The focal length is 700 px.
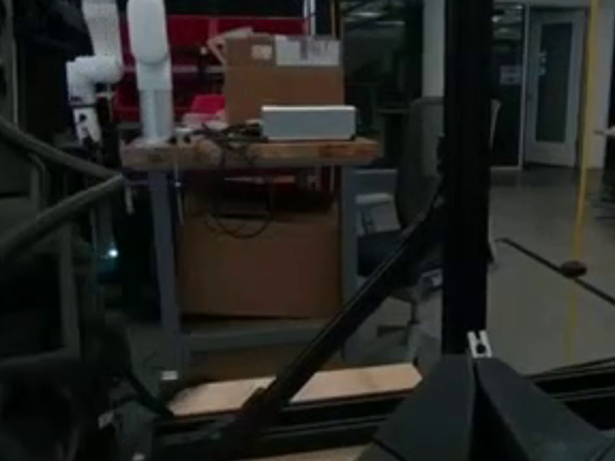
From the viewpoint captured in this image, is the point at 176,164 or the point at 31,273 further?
the point at 176,164

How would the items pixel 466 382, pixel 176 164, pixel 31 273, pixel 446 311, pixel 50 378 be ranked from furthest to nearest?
pixel 176 164 > pixel 446 311 > pixel 31 273 > pixel 50 378 > pixel 466 382

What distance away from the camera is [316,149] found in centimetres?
218.4

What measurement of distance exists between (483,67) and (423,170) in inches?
90.19

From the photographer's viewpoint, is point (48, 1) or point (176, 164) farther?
point (176, 164)

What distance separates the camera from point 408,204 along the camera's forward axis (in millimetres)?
2981

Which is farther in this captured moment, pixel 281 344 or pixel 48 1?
pixel 281 344

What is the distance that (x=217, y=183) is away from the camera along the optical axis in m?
2.467

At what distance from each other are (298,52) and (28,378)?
95.22 inches

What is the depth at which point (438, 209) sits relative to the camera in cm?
66.6

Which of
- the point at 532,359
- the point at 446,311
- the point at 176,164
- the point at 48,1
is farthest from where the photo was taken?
the point at 532,359

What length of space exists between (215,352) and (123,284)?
1.907 ft

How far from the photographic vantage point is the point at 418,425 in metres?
0.076

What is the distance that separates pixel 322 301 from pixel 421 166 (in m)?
0.861

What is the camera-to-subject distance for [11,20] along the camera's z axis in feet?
1.261

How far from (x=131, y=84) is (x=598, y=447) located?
2410 mm

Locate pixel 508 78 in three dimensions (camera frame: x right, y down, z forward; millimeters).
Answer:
(1458, -1101, 4921)

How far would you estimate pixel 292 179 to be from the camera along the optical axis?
252.9 cm

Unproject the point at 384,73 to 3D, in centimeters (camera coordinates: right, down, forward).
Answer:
(56.3, -110.8, 498.3)

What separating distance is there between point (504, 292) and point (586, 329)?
0.539 meters

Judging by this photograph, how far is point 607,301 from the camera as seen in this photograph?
313.1cm

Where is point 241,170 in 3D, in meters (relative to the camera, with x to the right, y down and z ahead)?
(-0.197, -0.185, 2.247)

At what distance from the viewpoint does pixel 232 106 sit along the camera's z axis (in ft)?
8.072
